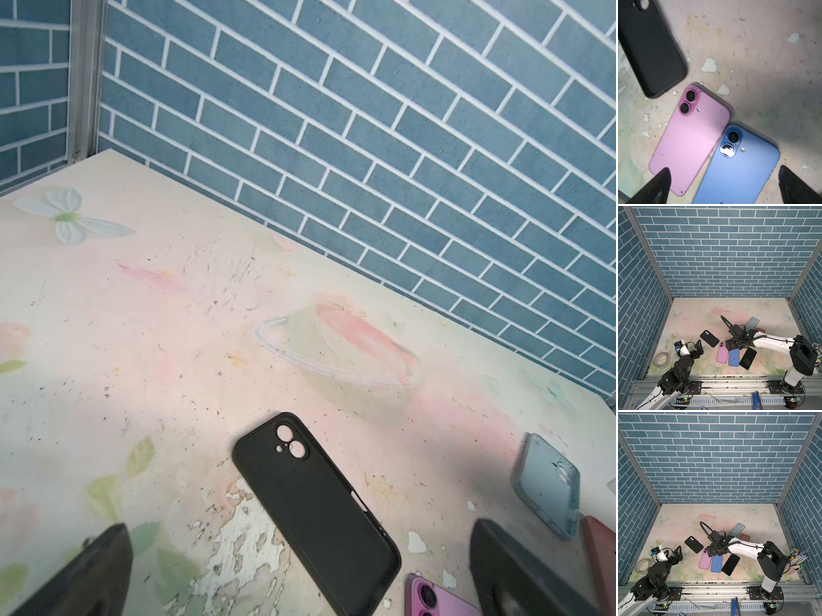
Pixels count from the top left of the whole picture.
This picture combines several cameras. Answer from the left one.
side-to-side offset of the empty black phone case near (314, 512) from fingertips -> Right: 1.6 cm
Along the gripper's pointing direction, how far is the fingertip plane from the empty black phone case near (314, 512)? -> About 13.1 cm
